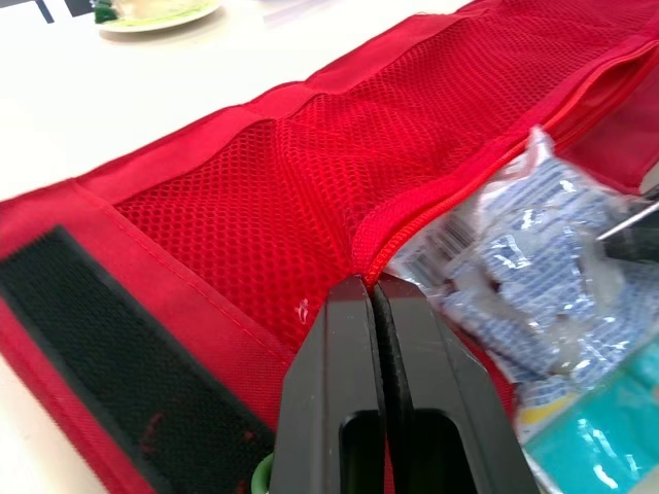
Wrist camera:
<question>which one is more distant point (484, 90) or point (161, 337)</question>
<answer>Point (484, 90).</answer>
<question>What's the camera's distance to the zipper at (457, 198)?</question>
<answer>11.6 cm.</answer>
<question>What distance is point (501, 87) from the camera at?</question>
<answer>18.4 cm.</answer>
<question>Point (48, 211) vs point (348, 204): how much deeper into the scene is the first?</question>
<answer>3.9 cm.</answer>
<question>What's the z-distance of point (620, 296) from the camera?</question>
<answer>10.6 cm.</answer>
